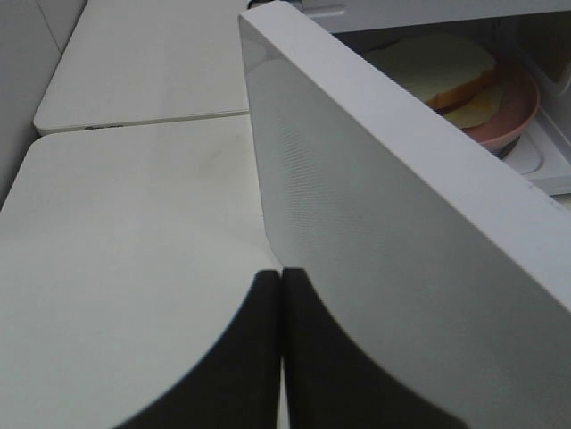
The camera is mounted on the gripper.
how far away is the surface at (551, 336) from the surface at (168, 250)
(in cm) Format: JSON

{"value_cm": 40.1}

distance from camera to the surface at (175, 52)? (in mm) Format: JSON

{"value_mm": 770}

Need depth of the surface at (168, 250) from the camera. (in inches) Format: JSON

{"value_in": 18.9}

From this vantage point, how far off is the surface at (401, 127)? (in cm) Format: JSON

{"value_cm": 18.8}

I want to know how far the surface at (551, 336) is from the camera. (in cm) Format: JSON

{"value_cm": 14.0}

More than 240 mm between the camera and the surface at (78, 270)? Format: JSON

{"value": true}

